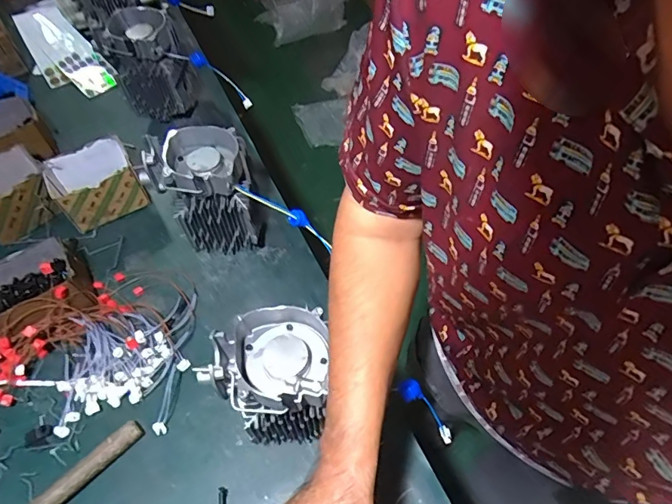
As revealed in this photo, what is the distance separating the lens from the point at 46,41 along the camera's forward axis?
3.378 ft

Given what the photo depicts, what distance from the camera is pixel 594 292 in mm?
233

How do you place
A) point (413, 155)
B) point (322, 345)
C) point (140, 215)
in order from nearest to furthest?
point (413, 155) < point (322, 345) < point (140, 215)

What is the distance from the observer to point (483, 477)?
3.744 feet

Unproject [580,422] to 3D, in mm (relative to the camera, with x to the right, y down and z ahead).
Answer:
(172, 121, 328)

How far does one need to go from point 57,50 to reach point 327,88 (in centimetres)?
134.5

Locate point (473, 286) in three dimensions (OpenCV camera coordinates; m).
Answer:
(0.092, 0.023, 0.311)

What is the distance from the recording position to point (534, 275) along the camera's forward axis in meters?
0.250

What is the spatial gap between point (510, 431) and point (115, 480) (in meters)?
0.523

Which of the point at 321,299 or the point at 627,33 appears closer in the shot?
the point at 627,33

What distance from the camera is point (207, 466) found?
0.640 m

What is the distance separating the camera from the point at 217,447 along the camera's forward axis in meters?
0.655

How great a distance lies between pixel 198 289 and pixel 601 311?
0.673 metres

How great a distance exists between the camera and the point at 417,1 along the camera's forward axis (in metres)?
0.231

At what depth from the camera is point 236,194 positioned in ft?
2.314

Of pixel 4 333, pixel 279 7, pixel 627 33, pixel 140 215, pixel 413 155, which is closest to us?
pixel 627 33

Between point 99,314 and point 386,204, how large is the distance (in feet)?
1.875

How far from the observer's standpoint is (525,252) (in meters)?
0.246

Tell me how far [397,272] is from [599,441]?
19.5cm

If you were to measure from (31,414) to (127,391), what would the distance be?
0.144 metres

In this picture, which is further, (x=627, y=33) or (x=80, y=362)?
(x=80, y=362)

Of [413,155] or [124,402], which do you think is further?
[124,402]

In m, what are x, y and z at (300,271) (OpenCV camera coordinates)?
(-0.060, 0.034, 0.797)
